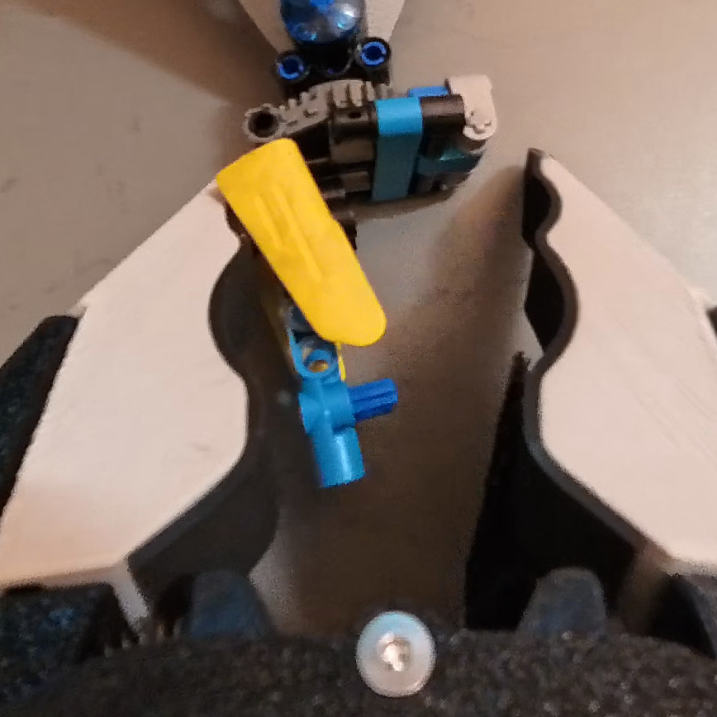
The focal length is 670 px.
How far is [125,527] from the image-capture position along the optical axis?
7.1cm

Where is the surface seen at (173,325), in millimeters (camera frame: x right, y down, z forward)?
(-24, -6, 92)

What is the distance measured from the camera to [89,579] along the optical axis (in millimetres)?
68

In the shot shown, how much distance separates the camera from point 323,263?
106 millimetres

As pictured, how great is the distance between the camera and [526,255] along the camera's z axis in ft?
0.484

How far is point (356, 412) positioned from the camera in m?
0.115

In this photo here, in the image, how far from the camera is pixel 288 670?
0.057 metres

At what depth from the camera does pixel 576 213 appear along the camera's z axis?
4.17 inches

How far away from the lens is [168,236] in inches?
4.18

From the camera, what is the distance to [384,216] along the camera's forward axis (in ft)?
0.492
